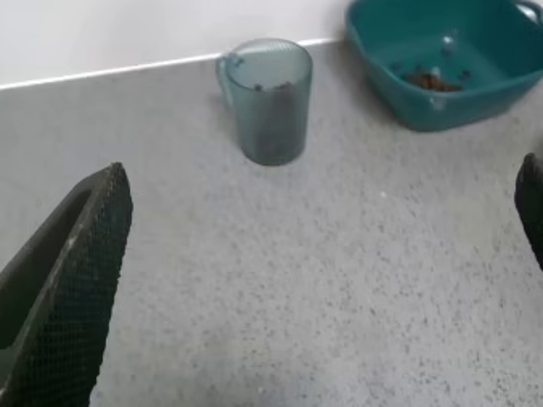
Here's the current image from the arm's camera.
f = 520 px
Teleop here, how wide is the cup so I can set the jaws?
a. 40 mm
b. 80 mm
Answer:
b
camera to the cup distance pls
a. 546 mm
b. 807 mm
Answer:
a
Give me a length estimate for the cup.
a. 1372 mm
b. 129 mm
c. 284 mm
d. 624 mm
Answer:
b
